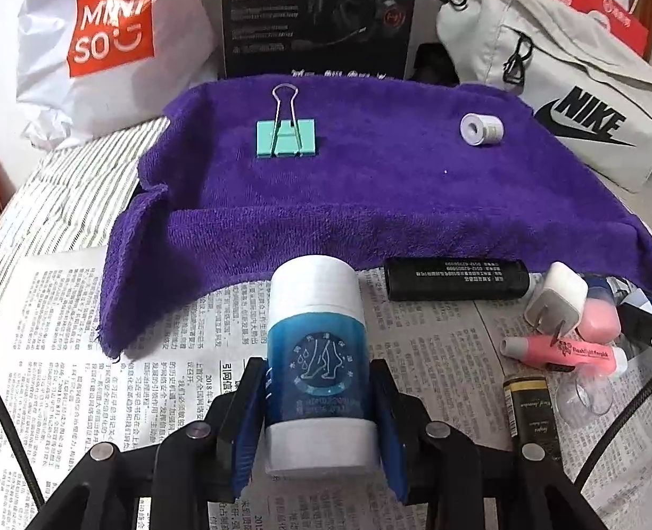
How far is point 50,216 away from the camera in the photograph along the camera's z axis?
0.613 feet

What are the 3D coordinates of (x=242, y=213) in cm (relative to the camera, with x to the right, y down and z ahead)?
(-3.4, -2.1, 12.9)

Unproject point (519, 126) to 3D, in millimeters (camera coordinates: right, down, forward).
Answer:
(198, -144, 271)

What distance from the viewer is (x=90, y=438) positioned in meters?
0.092

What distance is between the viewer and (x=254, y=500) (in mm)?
87

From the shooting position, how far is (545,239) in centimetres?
15.0

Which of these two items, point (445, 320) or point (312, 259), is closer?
point (312, 259)

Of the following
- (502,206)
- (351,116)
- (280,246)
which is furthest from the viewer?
(351,116)

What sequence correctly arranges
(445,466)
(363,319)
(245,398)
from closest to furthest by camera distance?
1. (445,466)
2. (245,398)
3. (363,319)

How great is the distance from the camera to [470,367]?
0.127 m

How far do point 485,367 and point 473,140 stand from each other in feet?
0.704

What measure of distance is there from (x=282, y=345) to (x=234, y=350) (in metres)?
0.040

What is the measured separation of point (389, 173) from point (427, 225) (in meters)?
0.087

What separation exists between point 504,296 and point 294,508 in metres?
0.135

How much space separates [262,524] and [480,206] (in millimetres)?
212

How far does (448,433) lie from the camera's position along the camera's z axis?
0.235ft

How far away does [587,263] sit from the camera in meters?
0.165

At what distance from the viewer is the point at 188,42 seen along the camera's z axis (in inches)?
9.76

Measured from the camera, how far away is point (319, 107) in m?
0.271

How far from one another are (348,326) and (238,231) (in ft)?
0.201

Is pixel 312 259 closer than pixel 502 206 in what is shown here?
Yes

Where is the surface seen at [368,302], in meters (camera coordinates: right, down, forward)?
(0.020, 0.017, 0.148)

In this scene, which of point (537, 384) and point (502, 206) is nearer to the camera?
point (537, 384)
